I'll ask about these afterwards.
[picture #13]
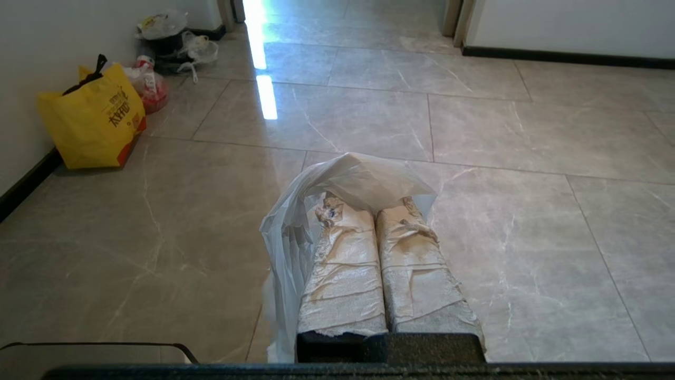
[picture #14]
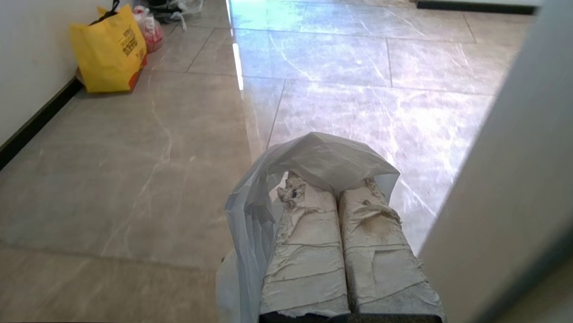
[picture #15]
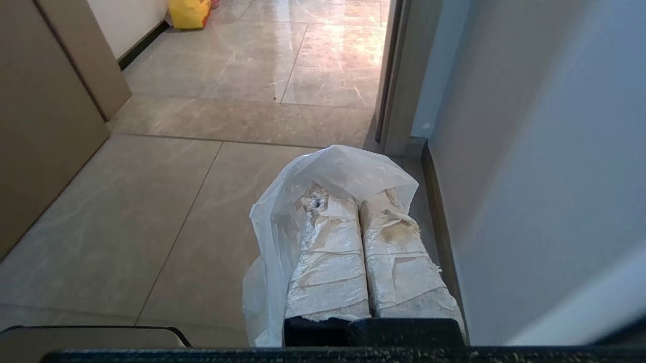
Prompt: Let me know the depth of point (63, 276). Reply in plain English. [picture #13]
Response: The z-distance from the camera to point (63, 276) is 821 millimeters.

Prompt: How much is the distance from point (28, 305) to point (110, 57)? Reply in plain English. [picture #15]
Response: The actual distance between point (28, 305) and point (110, 57) is close to 893 millimeters.

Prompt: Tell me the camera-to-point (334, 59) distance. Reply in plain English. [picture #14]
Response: Point (334, 59) lies at roughly 1476 millimeters from the camera.

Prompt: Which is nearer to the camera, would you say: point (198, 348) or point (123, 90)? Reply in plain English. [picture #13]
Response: Of point (198, 348) and point (123, 90), the lower depth value goes to point (198, 348).

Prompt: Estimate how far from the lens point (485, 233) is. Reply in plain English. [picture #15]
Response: Point (485, 233) is at a depth of 635 millimeters.

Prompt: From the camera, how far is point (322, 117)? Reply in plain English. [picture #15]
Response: From where the picture was taken, point (322, 117) is about 1261 millimeters away.

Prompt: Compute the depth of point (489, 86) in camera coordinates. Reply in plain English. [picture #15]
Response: Along the camera's viewing axis, point (489, 86) is 659 millimeters out.

